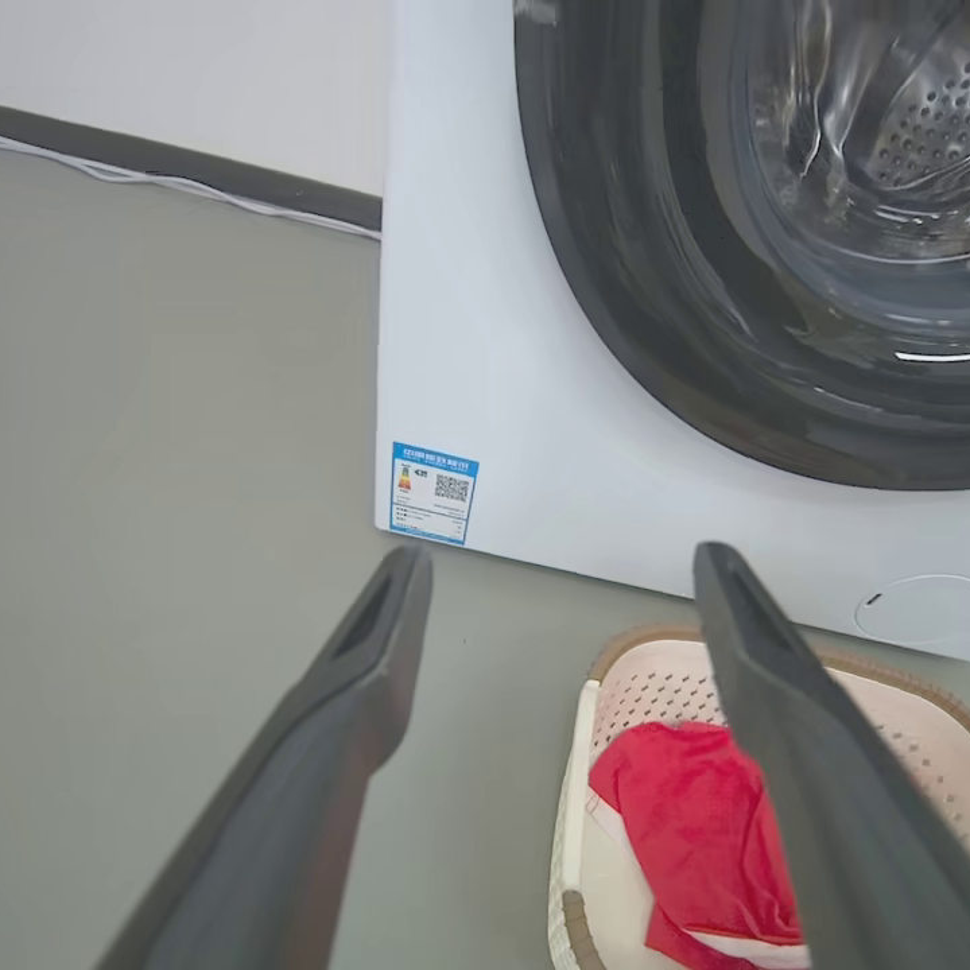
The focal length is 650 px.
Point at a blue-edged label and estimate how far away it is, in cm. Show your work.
Location: (435, 476)
Opposite edges: (388, 486), (472, 501)
Span in the image = √((472 - 388)² + (501 - 486)²) = 85 px
Actual span ≈ 6.6 cm
Distance = focal length · actual span / span in the image = 650 · 6.6 / 85 = 50.5 cm
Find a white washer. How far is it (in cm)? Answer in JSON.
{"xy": [543, 466], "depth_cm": 48.4}
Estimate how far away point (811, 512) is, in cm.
48.8
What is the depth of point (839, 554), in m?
0.52
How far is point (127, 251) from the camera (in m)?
0.75
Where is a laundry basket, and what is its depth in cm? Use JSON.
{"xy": [651, 682], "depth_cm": 45.3}
